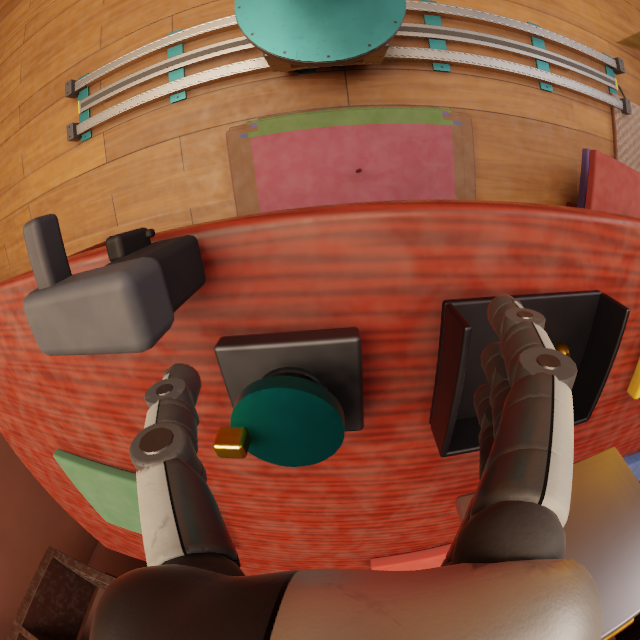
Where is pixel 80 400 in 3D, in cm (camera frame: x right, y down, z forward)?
(-37.0, 12.4, 36.1)

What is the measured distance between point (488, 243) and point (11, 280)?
1.996 ft

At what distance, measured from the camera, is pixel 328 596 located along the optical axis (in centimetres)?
2.5

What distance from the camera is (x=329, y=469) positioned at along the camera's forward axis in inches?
15.21

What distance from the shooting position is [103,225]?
0.960 m

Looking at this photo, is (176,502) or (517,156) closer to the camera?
(176,502)

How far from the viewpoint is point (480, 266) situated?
25.9 centimetres

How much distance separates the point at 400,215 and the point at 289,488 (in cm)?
39.7

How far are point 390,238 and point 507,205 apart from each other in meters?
0.123

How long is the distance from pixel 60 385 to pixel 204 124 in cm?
87.7

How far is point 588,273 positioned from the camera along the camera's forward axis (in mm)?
252

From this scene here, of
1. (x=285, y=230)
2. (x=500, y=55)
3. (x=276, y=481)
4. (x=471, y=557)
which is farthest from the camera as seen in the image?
(x=500, y=55)

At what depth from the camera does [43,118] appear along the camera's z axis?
2.393ft

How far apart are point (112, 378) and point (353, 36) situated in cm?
84.8

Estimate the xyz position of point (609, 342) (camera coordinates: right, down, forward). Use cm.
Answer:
(32.9, 2.6, 23.7)

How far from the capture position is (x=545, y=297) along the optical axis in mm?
258

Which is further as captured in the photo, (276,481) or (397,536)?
(397,536)

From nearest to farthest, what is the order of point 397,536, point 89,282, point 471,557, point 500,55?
point 471,557, point 89,282, point 397,536, point 500,55

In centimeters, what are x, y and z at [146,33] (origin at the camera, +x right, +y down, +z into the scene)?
(-63.1, -104.2, 63.1)

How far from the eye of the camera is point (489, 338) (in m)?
0.280

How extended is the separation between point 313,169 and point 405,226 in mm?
699

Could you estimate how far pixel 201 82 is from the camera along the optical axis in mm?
716
